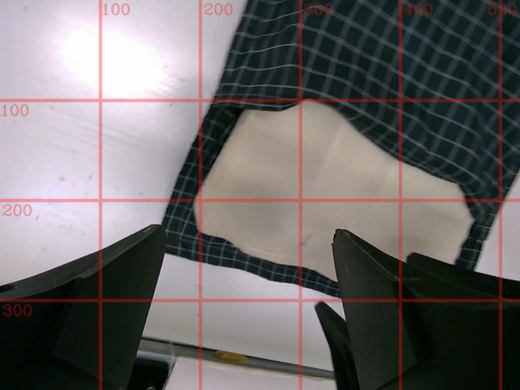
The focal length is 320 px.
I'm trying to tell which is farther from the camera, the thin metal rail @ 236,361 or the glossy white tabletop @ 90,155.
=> The thin metal rail, it's more distant.
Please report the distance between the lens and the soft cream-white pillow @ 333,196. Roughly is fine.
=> It's 0.30m away.
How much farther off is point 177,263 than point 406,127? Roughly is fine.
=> Depth difference is 0.09m.
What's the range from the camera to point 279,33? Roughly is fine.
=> It's 0.27m away.
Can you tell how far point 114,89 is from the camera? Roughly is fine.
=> I'd say 0.30m.
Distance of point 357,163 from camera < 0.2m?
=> Nope
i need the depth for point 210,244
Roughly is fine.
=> Maybe 0.37m.
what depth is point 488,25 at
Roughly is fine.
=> It's roughly 0.31m from the lens.
